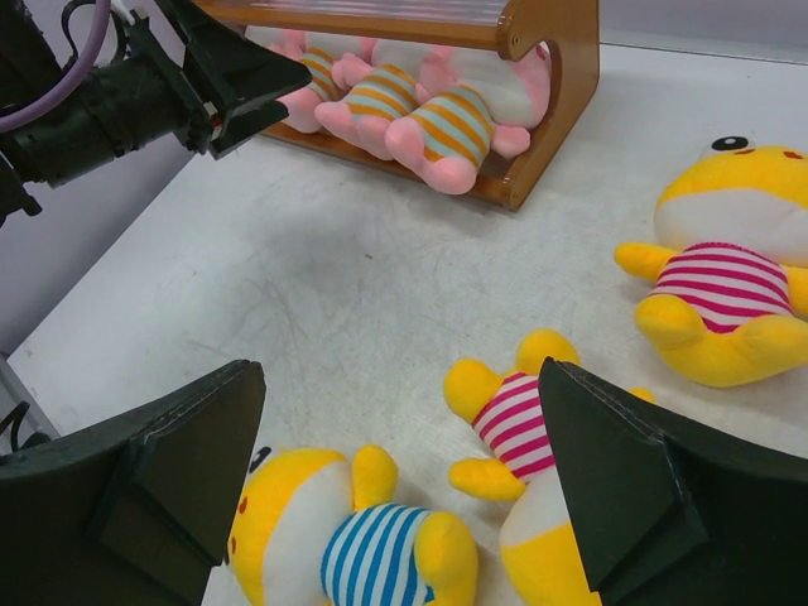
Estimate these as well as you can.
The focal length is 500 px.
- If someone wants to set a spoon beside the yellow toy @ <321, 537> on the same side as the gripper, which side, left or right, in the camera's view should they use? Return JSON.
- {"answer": "right"}
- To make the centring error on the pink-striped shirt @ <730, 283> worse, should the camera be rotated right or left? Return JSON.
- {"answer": "left"}
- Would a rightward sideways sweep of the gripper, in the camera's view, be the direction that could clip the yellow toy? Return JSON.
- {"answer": "no"}
